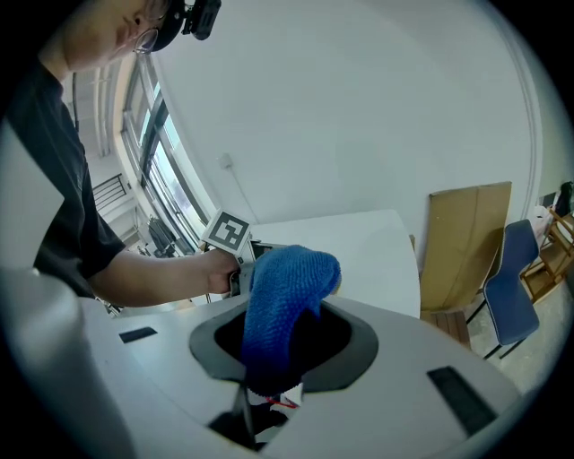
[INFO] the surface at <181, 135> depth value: 31.7 in
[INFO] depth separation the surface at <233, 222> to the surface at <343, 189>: 16.7 in
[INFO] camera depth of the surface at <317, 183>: 26.6 in
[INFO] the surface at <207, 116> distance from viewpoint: 26.6 in
